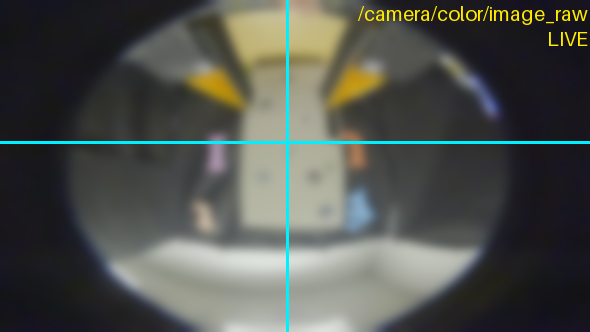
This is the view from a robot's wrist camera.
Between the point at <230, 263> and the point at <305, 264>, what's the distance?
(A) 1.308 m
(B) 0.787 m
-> B
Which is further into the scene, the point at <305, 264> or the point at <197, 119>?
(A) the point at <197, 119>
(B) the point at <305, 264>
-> B
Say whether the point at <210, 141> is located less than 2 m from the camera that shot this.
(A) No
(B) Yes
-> B
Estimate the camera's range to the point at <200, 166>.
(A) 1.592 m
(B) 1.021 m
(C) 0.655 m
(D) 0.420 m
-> B
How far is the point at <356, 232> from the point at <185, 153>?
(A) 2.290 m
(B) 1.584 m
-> B
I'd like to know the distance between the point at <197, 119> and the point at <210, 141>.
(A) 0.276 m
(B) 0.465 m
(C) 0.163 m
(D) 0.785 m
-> A
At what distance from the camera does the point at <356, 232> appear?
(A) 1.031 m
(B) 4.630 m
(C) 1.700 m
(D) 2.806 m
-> A
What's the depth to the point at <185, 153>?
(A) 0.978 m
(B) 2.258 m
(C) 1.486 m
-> A
